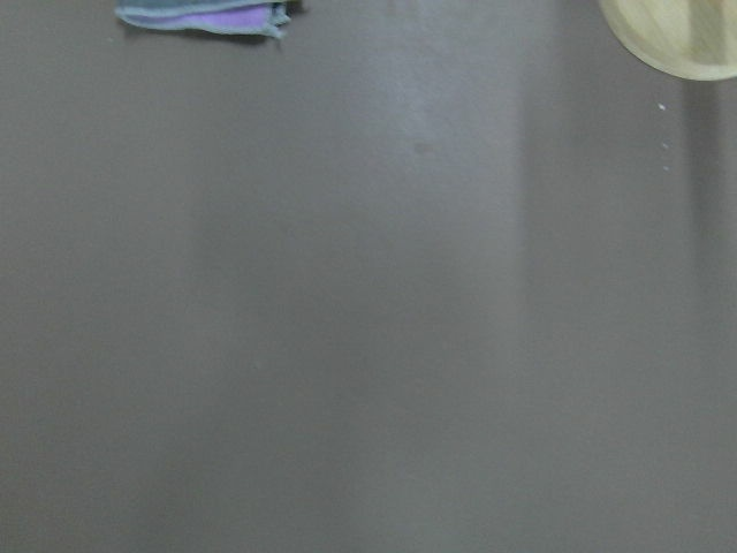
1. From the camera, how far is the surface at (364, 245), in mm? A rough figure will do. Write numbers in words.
Three hundred sixty-six millimetres
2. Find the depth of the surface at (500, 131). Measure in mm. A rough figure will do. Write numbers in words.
Three hundred eighty millimetres
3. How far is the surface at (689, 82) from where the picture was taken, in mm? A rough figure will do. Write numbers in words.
Three hundred eighty-seven millimetres
